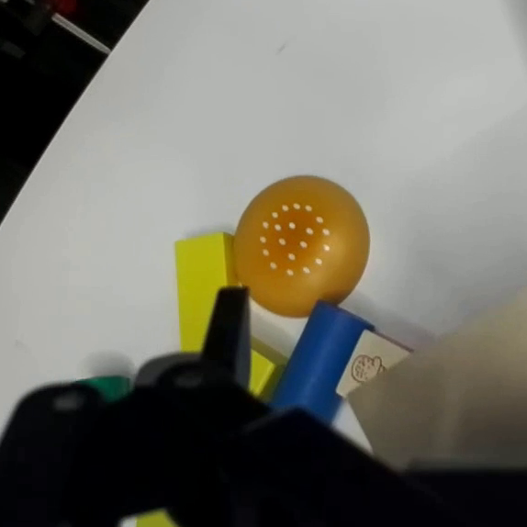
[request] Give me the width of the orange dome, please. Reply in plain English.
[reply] The physical width of the orange dome comes out to 6.6cm.
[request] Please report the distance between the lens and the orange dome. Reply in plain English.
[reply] The distance between the lens and the orange dome is 31.5cm.
